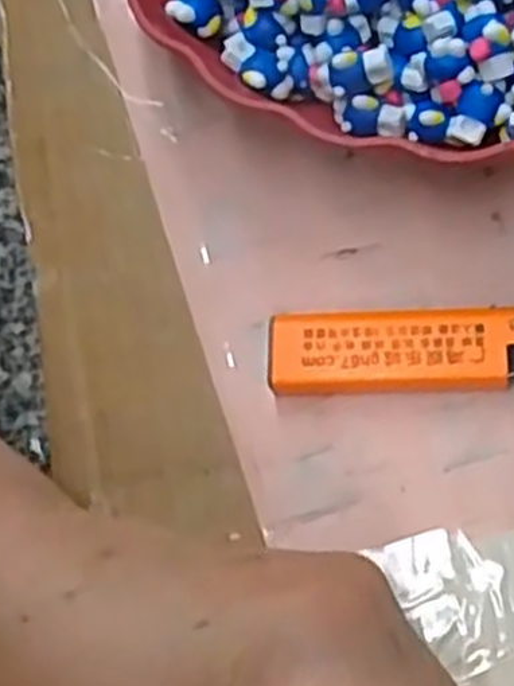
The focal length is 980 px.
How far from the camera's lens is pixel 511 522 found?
268mm

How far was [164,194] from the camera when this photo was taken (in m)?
0.32

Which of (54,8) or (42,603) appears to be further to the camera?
(54,8)

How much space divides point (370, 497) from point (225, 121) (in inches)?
5.20

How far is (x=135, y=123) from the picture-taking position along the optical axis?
1.075ft

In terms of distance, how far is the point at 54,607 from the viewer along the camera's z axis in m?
0.21

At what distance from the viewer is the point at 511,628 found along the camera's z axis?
258 millimetres

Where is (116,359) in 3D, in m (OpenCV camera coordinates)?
(-0.042, 0.004, 0.309)

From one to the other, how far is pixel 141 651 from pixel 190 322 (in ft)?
0.40

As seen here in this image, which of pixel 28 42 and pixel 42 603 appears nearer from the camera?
pixel 42 603

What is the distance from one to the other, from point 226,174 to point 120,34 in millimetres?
68

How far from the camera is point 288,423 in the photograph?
289 millimetres

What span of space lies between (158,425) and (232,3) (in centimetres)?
13.1

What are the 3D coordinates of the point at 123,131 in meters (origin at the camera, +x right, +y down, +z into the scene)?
(-0.043, -0.070, 0.327)

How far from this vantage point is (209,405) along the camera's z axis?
296 mm

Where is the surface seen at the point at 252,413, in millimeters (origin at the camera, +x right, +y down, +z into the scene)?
(-1, 20, 291)

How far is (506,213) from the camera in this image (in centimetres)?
29.4

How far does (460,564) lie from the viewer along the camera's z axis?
26.7 cm

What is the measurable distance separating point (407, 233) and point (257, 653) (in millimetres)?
144

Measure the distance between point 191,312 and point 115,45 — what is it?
10.2 cm
